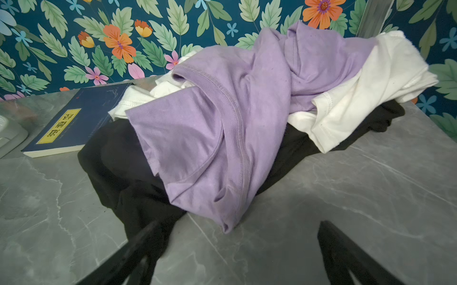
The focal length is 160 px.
Which vertical rule-of-thirds line is the white garment at (394, 75) nearer to: right or left?
a: left
b: right
Answer:
b
The black cloth at (129, 189) never gets reached by a sideways scan starting at the image centre if the scan goes which way, right or left?
a: right
b: left
Answer:
a
